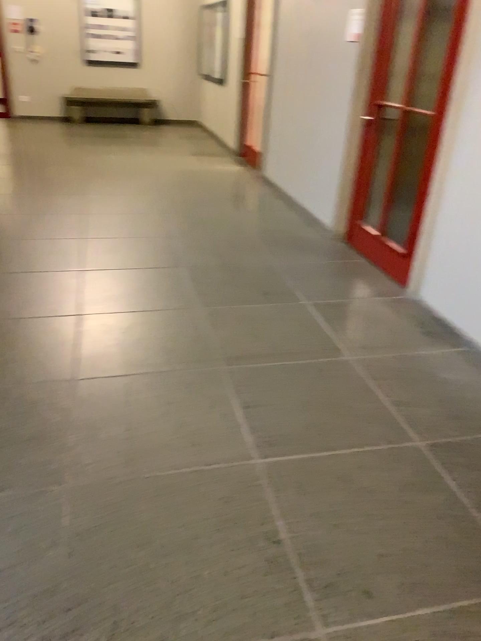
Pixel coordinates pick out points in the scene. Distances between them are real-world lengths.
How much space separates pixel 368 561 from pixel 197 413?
0.93m

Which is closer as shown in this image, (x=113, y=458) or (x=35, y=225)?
(x=113, y=458)

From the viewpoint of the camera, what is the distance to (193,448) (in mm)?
2090

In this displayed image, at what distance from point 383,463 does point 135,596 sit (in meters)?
1.04

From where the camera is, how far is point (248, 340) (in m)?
2.88

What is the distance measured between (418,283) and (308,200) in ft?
6.28

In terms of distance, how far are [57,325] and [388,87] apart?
2.83 m

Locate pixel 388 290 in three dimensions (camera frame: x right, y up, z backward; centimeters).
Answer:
(102, 16, -363)

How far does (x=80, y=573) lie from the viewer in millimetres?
1565

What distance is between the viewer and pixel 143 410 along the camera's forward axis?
7.48 ft

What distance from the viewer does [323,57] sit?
14.7 ft

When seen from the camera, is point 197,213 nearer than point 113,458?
No

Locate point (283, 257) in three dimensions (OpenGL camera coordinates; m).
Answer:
(0.33, 0.42, -4.05)

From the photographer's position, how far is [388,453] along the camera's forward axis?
212 cm

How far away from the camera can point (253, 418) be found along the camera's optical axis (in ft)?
7.49

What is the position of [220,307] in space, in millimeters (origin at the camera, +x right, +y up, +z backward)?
(-116, 33, -3223)

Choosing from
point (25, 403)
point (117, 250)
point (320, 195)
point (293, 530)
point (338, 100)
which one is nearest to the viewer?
point (293, 530)

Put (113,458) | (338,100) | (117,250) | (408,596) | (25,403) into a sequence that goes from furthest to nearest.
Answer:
(338,100) → (117,250) → (25,403) → (113,458) → (408,596)

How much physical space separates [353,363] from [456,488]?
34.9 inches

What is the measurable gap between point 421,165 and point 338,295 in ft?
3.21

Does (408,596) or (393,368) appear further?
(393,368)

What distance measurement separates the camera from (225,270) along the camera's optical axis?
3.77 m

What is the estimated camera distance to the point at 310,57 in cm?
473
